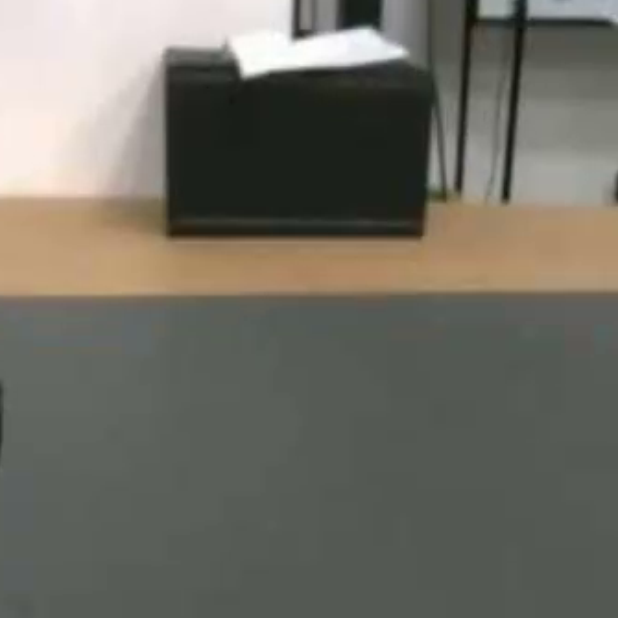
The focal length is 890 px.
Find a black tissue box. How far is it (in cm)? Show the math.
Position in the image: (296, 139)
Edges: (163, 133), (430, 133)
Apparent size = 430 − 163 = 267 px
Actual size ≈ 19.6 cm
Depth = focal length × actual size ÷ apparent size = 890 × 19.6 ÷ 267 = 65.3 cm
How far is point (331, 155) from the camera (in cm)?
65.1
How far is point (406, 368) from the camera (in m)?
0.466
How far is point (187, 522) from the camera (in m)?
0.334
